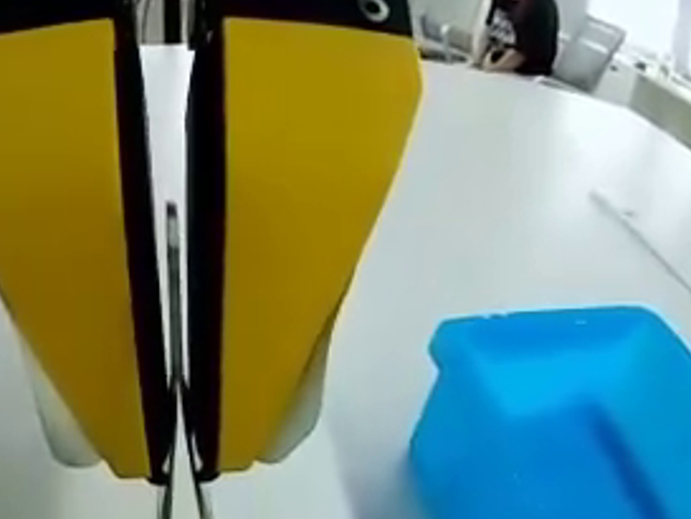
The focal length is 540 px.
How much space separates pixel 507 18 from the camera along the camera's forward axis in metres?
2.153

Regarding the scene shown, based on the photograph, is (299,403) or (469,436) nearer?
(299,403)

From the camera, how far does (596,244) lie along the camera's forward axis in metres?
0.374

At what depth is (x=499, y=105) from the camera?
2.209 ft

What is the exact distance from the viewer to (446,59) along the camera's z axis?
3.172 metres

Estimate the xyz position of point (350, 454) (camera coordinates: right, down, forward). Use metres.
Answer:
(0.004, 0.067, 0.178)

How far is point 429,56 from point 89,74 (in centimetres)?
344.4

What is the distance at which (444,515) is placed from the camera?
0.517 feet

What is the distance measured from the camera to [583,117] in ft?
2.510

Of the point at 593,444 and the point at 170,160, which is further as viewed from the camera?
the point at 170,160

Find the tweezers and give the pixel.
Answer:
(183, 363)

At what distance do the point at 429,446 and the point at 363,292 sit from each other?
0.340 ft

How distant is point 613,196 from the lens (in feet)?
1.568

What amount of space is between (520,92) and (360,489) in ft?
2.490

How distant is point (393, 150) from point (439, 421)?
0.126m

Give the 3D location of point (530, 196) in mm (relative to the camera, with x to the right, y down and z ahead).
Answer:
(151, -54, 417)

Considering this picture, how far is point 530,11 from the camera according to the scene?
2.086 meters

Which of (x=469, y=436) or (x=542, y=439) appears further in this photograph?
(x=542, y=439)
